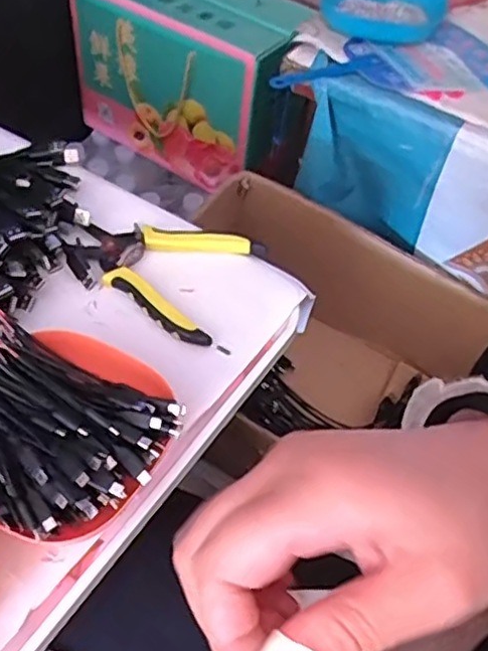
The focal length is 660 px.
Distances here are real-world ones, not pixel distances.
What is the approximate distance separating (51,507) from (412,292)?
1.809ft

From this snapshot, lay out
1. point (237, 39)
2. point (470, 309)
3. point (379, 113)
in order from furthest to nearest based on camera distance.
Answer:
point (237, 39) > point (470, 309) > point (379, 113)

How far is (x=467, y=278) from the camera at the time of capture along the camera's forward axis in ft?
2.490

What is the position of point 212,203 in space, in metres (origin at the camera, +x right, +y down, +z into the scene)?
(-0.039, -0.148, 0.818)

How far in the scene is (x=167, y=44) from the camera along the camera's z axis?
89.3cm

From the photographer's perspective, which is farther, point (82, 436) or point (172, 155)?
point (172, 155)

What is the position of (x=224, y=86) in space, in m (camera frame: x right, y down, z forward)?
(-0.026, -0.310, 0.880)

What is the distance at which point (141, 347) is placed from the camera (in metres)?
0.483

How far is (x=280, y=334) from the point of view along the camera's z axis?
1.638ft

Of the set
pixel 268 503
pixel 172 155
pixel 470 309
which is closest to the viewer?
pixel 268 503

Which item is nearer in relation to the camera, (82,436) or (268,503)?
(268,503)

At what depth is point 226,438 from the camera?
2.094 feet

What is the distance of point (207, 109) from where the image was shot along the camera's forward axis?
0.918m

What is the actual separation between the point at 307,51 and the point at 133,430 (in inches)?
19.24

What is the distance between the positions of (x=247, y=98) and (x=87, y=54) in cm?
28.8

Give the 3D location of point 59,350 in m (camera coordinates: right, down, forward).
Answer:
(-0.127, 0.017, 0.447)

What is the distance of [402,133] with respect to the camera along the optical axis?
67.8 cm

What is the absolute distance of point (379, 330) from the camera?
0.866m

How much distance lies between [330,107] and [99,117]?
1.593 feet

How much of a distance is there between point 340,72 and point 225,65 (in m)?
0.228

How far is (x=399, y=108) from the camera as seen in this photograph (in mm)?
675

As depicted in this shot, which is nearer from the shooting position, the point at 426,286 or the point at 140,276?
the point at 140,276

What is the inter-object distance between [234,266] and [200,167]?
1.663 feet
